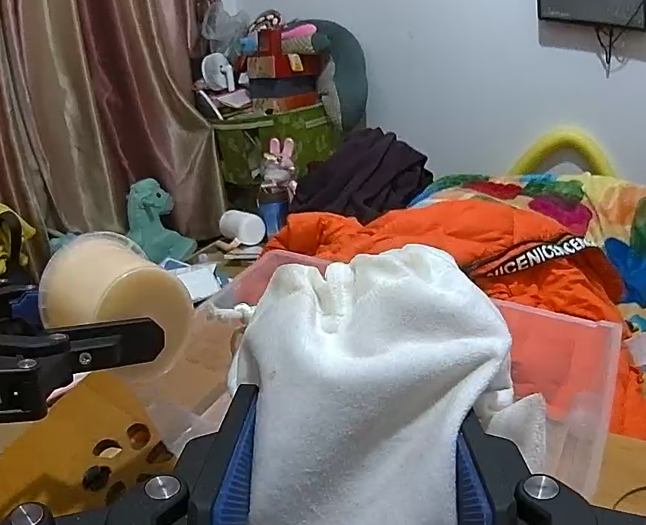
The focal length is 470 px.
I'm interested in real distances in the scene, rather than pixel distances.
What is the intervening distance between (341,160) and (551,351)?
0.926 metres

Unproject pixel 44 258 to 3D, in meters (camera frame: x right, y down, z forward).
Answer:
(-1.065, -0.025, 1.556)

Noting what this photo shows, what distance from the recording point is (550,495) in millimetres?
66

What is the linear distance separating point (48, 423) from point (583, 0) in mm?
1739

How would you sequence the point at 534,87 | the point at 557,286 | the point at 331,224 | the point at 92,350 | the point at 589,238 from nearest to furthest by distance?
the point at 92,350
the point at 557,286
the point at 331,224
the point at 589,238
the point at 534,87

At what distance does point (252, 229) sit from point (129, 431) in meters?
0.959

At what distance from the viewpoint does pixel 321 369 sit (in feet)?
0.323

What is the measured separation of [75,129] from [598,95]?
79.12 inches

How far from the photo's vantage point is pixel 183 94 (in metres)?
1.919

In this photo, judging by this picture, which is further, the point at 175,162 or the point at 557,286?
the point at 175,162

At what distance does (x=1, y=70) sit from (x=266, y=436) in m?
1.840

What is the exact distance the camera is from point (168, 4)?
1.767m

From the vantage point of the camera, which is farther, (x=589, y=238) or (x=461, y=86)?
(x=461, y=86)

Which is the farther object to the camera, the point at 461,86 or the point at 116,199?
the point at 116,199

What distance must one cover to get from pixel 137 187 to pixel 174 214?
0.245m

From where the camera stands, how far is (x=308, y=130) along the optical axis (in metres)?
1.844

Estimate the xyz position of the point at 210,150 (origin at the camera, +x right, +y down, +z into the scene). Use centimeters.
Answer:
(-49.6, -49.2, 197.5)

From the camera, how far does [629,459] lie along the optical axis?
0.233m

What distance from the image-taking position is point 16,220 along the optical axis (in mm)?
1241

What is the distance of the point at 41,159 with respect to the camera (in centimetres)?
153.8

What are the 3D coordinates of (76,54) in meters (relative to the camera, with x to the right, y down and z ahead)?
(-0.979, -0.827, 1.531)

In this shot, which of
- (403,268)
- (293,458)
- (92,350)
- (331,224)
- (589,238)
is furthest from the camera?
(589,238)

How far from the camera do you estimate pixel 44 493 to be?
0.855 feet
